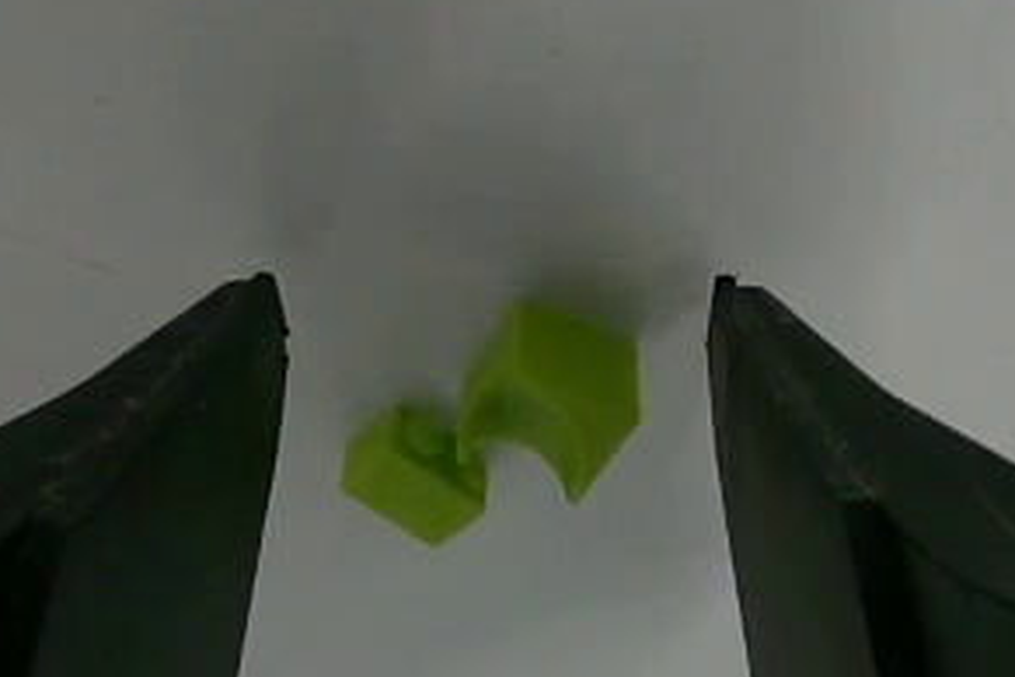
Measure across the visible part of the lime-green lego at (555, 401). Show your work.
Real span ~ 2.0 cm
Endpoints: (473, 372), (631, 428)
Span in the image = sqrt((631 - 473)**2 + (428 - 372)**2) = 168 px
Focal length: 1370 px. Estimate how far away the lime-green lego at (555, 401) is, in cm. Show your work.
Depth = focal length * real span / span in the image = 1370 * 2.0 / 168 = 16.3 cm
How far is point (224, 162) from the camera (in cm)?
14.8
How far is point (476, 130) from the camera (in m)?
0.145
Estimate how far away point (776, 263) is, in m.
0.155
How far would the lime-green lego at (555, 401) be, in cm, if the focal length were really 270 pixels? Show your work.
Depth = focal length * real span / span in the image = 270 * 2.0 / 168 = 3.2 cm
